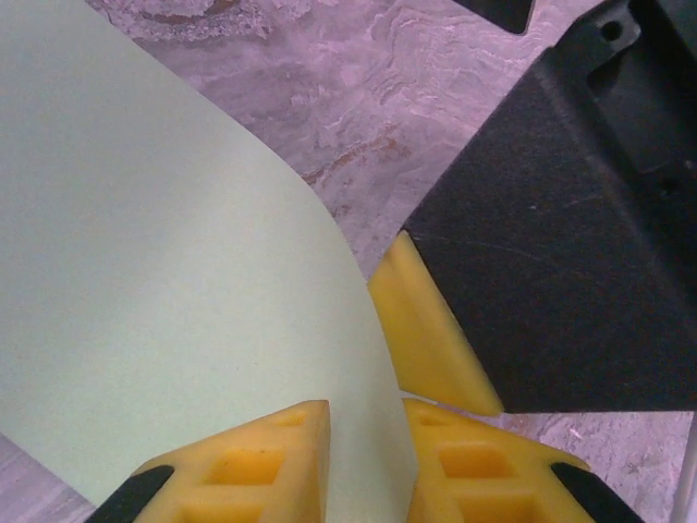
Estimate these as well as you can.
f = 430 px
<question>quick check: pixel <319, 174> or pixel <405, 279> closer to cam?</question>
<answer>Pixel <405, 279></answer>
<question>Quick one: pixel <56, 141> nearer the lens than pixel <377, 283>?</question>
<answer>No</answer>
<question>What is the depth value of pixel <422, 192>?</question>
<answer>171 millimeters</answer>
<question>Let me know whether pixel <551, 260> is farther from the camera than 100 millimeters.</question>
<answer>No</answer>
<question>Measure how far pixel <405, 279> and pixel <520, 126> are from each other.</question>
<answer>31 millimeters</answer>
<question>At what distance from the camera does pixel <520, 126> appear?</question>
<answer>66 millimeters</answer>
<question>Not the pixel distance, the real one: how far is pixel <422, 192> from pixel <377, 283>?</question>
<answer>97 millimeters</answer>
